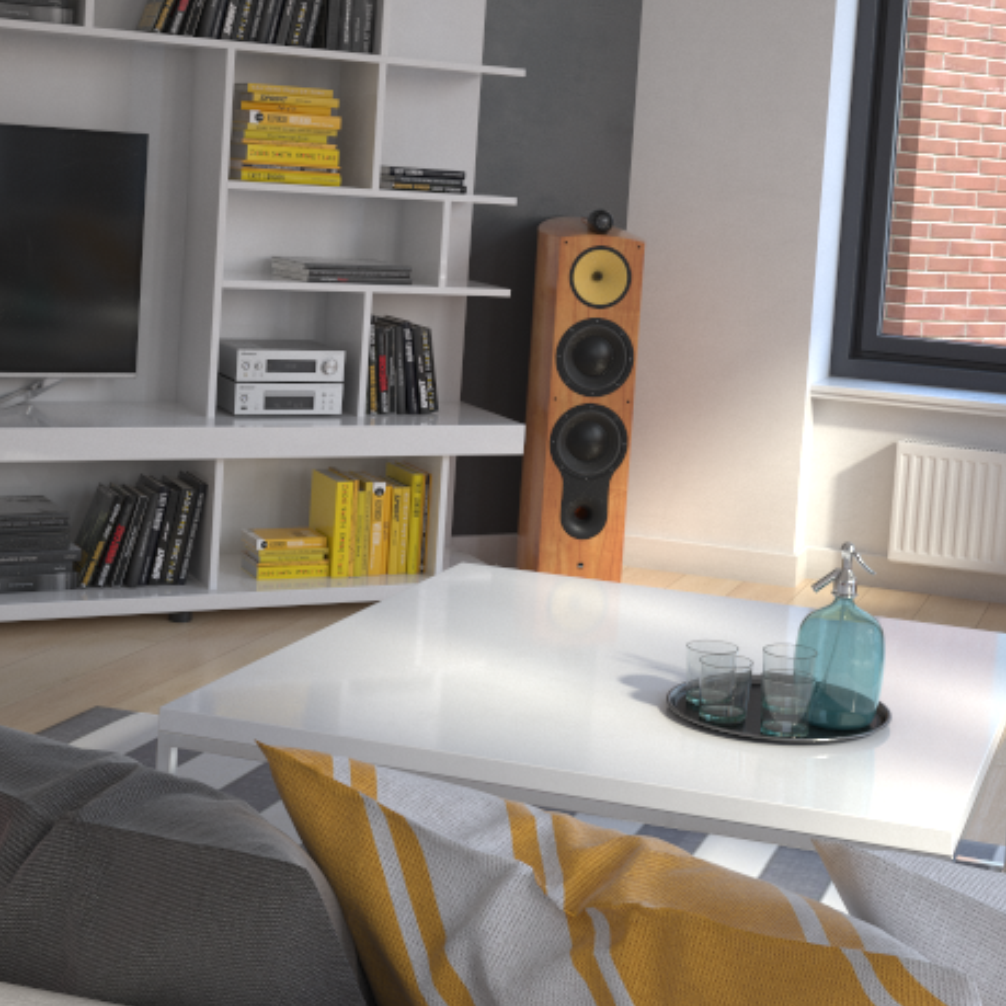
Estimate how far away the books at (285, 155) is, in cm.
512.6
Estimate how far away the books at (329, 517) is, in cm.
518.1
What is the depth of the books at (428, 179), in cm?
527.3
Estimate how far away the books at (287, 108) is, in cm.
512.9
